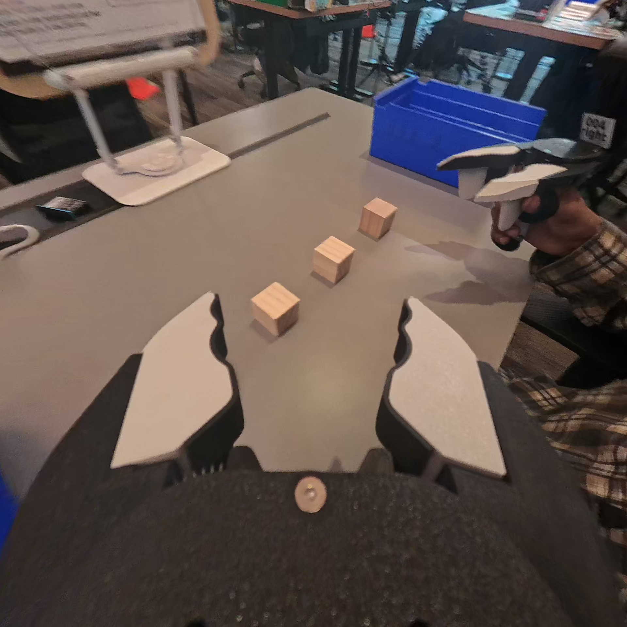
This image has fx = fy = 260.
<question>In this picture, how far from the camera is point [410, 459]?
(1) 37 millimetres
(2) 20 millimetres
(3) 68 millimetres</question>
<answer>3</answer>
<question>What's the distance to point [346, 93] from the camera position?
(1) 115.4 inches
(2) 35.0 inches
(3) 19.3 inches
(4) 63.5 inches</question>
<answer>1</answer>
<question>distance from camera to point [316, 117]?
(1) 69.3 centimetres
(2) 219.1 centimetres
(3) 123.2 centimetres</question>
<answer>1</answer>
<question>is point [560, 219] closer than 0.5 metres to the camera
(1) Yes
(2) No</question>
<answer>1</answer>
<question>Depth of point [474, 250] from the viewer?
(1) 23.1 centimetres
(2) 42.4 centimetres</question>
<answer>2</answer>
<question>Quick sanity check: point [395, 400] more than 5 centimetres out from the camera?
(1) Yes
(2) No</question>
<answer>1</answer>
